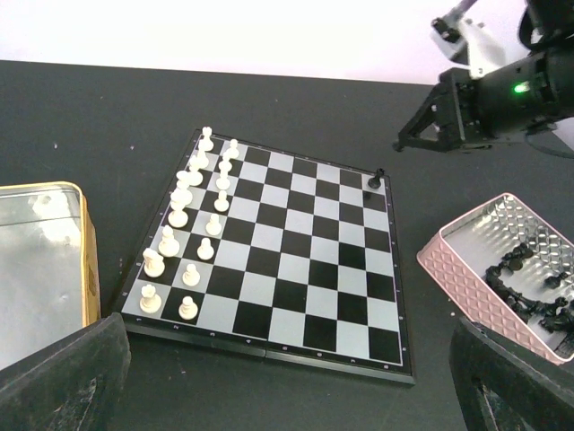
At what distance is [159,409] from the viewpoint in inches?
10.71

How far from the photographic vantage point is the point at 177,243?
34.4cm

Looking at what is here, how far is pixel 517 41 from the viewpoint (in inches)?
30.00

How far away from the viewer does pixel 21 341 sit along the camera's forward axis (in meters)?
0.280

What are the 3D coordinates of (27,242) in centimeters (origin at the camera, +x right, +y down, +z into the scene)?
(-24.9, 2.4, 33.1)

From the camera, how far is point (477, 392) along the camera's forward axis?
0.270ft

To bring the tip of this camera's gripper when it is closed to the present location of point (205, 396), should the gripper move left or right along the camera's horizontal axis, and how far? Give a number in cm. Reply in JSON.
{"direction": "left", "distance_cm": 6.8}

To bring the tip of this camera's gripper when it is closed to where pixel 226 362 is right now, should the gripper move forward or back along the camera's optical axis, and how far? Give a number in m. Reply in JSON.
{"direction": "forward", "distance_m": 0.210}

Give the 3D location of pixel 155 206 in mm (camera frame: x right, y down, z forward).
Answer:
(-149, -12, 393)

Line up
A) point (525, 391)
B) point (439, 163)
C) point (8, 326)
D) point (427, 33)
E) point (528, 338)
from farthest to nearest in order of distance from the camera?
point (427, 33), point (439, 163), point (528, 338), point (8, 326), point (525, 391)

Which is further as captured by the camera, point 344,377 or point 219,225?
point 219,225

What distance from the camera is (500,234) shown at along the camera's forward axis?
48.9cm

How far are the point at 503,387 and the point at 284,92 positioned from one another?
0.592m

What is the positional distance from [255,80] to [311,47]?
12.9 centimetres

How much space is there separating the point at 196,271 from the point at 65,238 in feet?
0.450

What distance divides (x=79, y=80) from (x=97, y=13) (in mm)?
101

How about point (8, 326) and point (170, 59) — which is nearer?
point (8, 326)

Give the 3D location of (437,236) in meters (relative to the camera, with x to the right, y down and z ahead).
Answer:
(0.168, 0.021, 0.397)

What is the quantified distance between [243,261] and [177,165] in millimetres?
159

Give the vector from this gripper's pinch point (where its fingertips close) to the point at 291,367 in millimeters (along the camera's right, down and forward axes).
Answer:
(1, 101, 219)

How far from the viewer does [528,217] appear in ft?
1.533

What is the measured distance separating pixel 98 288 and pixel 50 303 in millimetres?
38

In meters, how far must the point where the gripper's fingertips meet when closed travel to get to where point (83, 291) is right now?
0.230

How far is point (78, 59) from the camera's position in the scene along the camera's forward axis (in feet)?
1.804

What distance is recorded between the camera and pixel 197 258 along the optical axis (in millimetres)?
347

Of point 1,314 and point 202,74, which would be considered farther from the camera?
point 202,74

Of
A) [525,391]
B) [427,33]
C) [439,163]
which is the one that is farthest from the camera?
[427,33]
